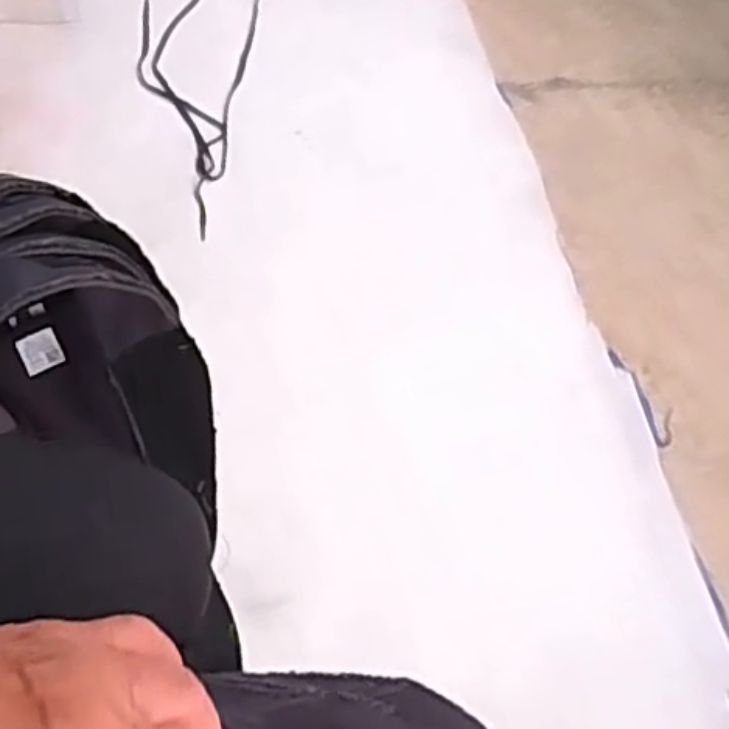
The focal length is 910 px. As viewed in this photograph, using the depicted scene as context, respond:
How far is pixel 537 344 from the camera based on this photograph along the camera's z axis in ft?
3.235

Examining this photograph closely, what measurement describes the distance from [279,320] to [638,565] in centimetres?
38.3

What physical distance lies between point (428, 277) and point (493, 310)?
7.2cm

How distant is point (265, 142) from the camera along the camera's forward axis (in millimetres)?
1046

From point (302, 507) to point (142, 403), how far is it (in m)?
0.264

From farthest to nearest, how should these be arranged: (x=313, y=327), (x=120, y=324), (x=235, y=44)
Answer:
1. (x=235, y=44)
2. (x=313, y=327)
3. (x=120, y=324)

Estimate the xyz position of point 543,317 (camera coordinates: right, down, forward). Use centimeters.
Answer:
(17.4, -5.7, 100.3)

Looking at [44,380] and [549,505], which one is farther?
[549,505]

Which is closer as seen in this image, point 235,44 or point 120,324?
point 120,324

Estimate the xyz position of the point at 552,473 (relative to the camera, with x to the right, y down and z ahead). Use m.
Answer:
(0.164, 0.092, 0.937)

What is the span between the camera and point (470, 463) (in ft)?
3.006

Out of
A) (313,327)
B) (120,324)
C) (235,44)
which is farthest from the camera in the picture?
(235,44)

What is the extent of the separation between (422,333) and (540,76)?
18.51 inches

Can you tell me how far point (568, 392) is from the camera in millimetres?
978

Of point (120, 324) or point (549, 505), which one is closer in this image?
point (120, 324)

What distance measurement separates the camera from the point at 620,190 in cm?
114.0

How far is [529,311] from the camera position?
99.9 centimetres

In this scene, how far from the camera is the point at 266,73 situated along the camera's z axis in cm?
110.2

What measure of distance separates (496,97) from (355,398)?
496 mm

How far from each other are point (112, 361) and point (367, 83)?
2.111 feet

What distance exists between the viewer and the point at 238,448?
0.833 metres

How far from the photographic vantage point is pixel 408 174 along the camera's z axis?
1.056 m

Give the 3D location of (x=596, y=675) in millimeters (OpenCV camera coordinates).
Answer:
(176, 244, 859)
